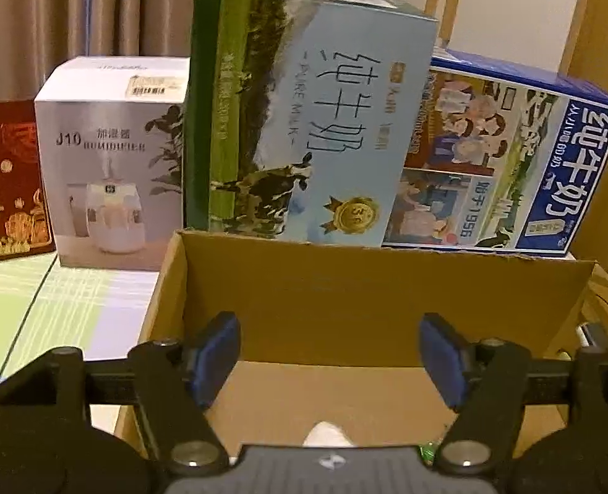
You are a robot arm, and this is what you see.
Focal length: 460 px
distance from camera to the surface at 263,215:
0.431 m.
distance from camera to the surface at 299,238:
0.456 m.
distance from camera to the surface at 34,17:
1.033 m.
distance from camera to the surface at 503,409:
0.072 m.
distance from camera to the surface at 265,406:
0.346 m.
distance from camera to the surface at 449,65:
0.407 m.
